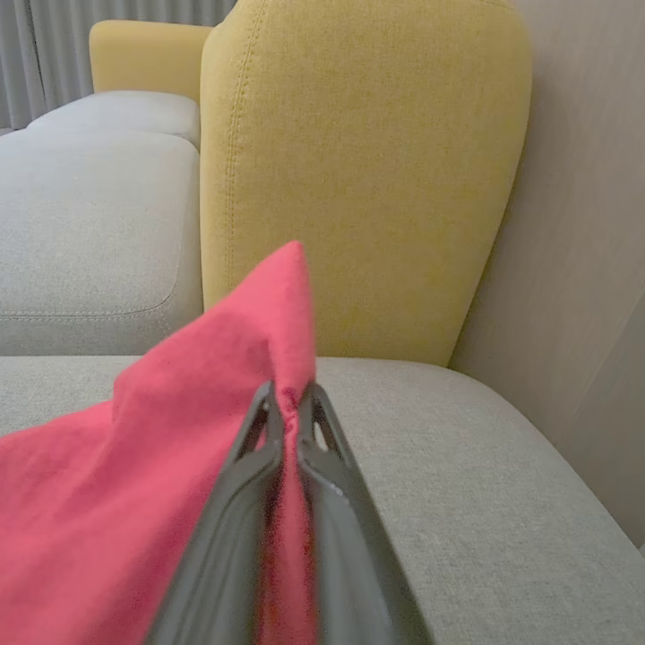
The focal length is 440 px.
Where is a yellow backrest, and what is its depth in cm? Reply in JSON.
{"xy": [367, 90], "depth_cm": 36.5}
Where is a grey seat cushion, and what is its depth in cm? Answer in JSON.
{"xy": [530, 574], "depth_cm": 23.9}
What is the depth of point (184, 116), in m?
1.778
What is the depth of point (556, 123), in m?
0.393
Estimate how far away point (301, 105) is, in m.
0.366
